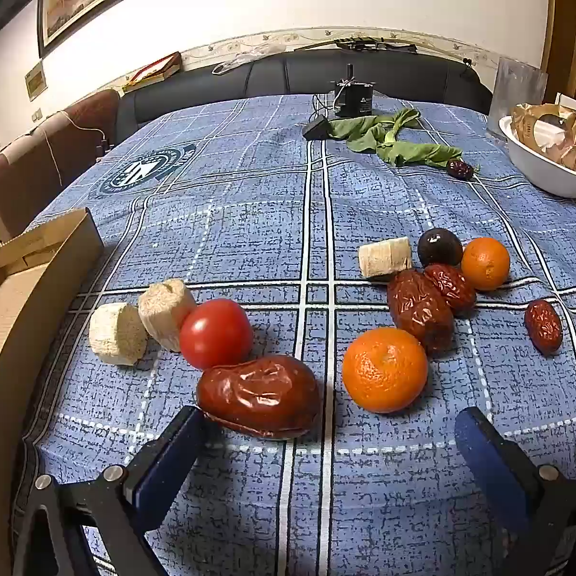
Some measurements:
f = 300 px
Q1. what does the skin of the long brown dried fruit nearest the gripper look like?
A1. shiny and wrinkled

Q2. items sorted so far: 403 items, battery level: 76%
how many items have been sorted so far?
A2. 403 items have been sorted so far.

Q3. In this image, is the large red date near (260, 397) narrower than 10 mm?
A3. No

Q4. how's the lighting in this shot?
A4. fairly even indoor light

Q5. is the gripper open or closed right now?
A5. the gripper is open, with its two fingers spread apart.

